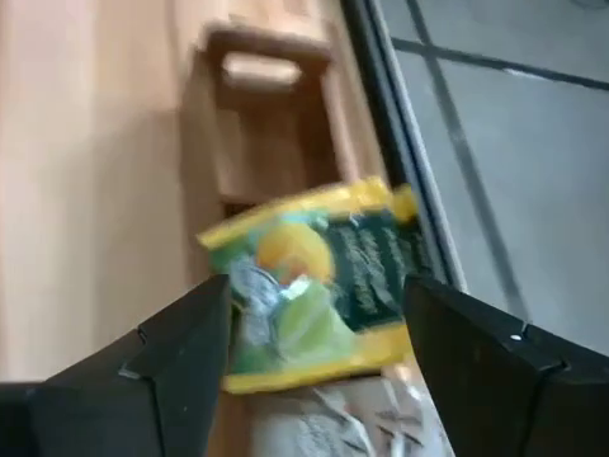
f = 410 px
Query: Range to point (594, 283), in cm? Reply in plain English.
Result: Point (594, 283) is at a depth of 165.1 centimetres.
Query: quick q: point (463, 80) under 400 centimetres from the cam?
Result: Yes
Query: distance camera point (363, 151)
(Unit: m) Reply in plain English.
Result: Measured from the camera, point (363, 151) is 0.297 metres away.
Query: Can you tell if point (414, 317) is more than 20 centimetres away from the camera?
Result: No
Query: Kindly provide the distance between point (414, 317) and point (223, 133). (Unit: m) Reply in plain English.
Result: The segment joining point (414, 317) and point (223, 133) has a length of 0.181 metres.
